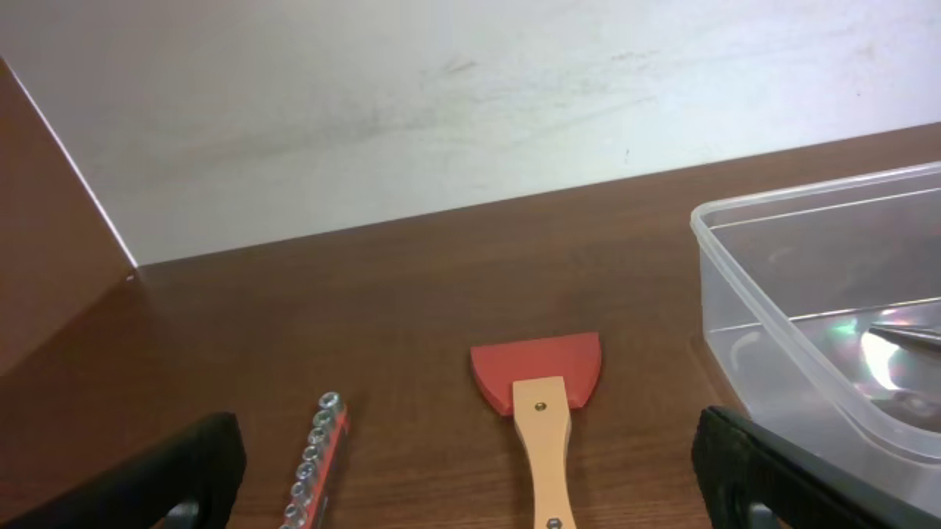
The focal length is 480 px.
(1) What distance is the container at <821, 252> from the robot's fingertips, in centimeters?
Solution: Roughly 31.1 cm.
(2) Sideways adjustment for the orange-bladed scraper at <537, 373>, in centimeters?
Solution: Should be 4.5 cm right.
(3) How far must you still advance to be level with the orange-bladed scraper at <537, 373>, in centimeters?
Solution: That'd be 19.3 cm.
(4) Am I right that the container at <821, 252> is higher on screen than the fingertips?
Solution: Yes.
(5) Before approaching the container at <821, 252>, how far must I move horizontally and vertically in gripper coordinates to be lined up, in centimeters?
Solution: The gripper should go 22.5 cm right and 5.4 cm down.
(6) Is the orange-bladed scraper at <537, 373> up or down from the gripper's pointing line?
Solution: Move the gripper down.
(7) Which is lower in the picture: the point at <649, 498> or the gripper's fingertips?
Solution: The point at <649, 498> is lower in the picture.
